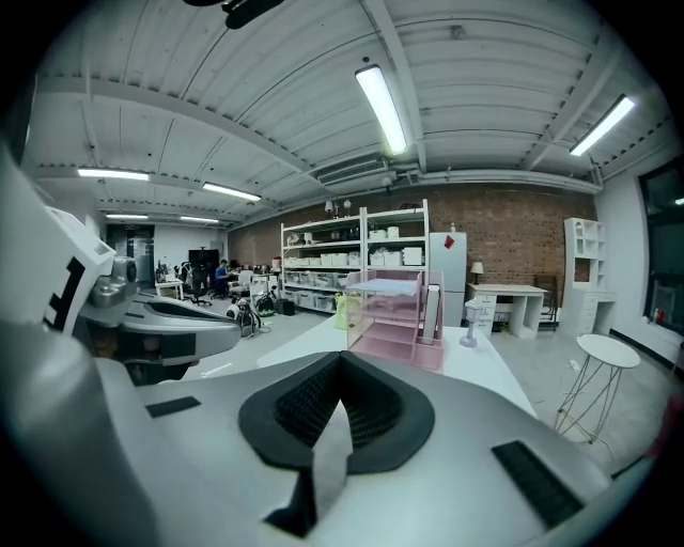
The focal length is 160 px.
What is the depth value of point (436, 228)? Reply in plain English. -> 254 cm or so.
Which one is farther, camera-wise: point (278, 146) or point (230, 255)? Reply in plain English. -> Point (230, 255).
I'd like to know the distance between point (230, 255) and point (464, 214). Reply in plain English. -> My estimate is 741 cm.
